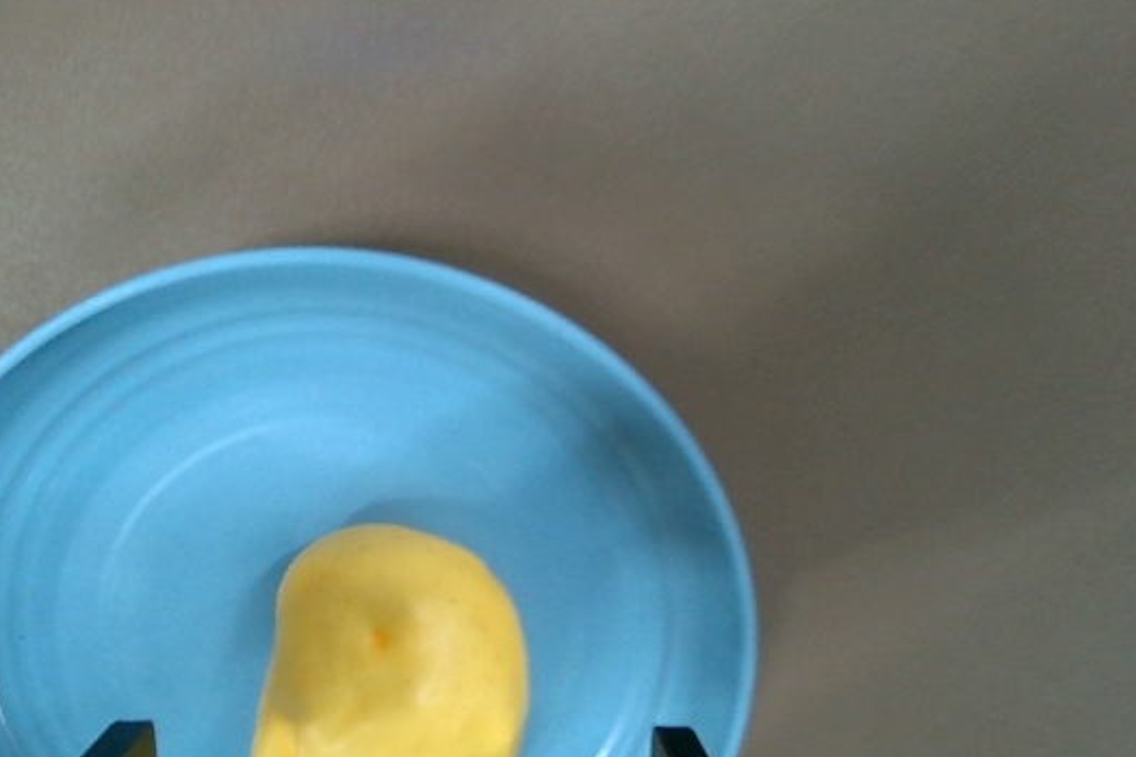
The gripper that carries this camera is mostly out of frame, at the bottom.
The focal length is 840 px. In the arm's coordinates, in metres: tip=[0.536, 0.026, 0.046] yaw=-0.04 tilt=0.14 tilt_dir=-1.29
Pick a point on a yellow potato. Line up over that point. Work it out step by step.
Yellow potato: at (397, 690)
Spot straight below the gripper: (411, 744)
Offset right in the image ~ -0.003 m
Offset up in the image ~ 0.010 m
Image right, in the arm's axes = (cos(yaw), sin(yaw)) = (cos(-0.04), sin(-0.04)) = (0.999, -0.040)
Image up, in the arm's axes = (-sin(yaw), cos(yaw)) = (0.040, 0.999)
Move = offset right * image right + offset up * image up = -0.003 * (0.999, -0.040) + 0.010 * (0.040, 0.999) = (-0.003, 0.010) m
New position = tip + move = (0.536, 0.026) + (-0.003, 0.010) = (0.533, 0.036) m
Length of the move = sqrt((-0.003)**2 + 0.010**2) = 0.010 m
Already lined up (within 0.02 m)? 0.010 < 0.02, so yes
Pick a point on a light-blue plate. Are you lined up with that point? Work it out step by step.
Light-blue plate: at (98, 521)
Spot straight below the gripper: (411, 744)
Offset right in the image ~ -0.073 m
Offset up in the image ~ 0.032 m
Image right, in the arm's axes = (cos(yaw), sin(yaw)) = (cos(-0.04), sin(-0.04)) = (0.999, -0.040)
Image up, in the arm's axes = (-sin(yaw), cos(yaw)) = (0.040, 0.999)
Move = offset right * image right + offset up * image up = -0.073 * (0.999, -0.040) + 0.032 * (0.040, 0.999) = (-0.072, 0.035) m
New position = tip + move = (0.536, 0.026) + (-0.072, 0.035) = (0.464, 0.061) m
Length of the move = sqrt((-0.072)**2 + 0.035**2) = 0.080 m
Lined up (within 0.02 m)? 0.080 >= 0.02, so no
